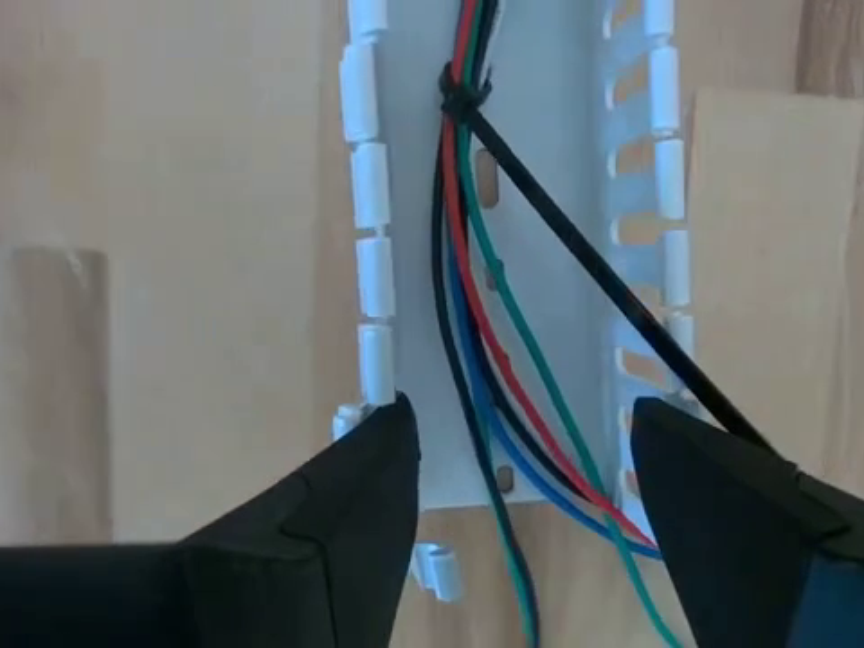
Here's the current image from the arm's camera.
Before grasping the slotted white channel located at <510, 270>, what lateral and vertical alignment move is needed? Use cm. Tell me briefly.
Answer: Translate 0.3 cm left and 1.9 cm up.
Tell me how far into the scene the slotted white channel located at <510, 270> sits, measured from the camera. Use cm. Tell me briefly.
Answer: Close to 14.0 cm.
